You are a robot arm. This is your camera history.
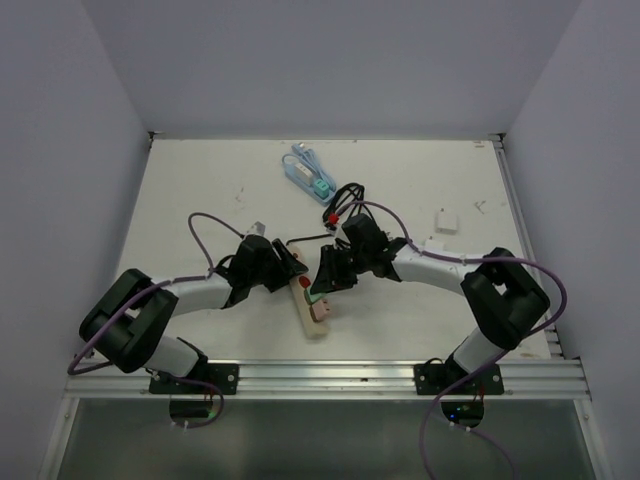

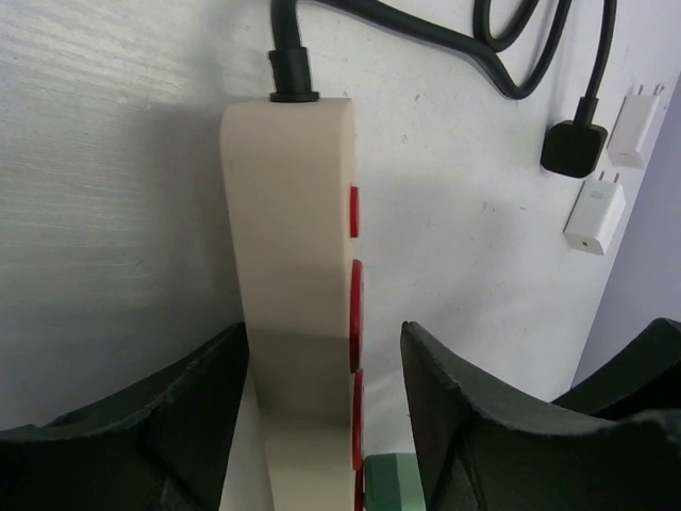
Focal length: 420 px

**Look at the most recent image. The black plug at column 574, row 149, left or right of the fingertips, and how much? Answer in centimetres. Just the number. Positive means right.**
16

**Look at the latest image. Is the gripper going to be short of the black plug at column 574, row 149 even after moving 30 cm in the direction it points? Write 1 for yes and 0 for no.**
0

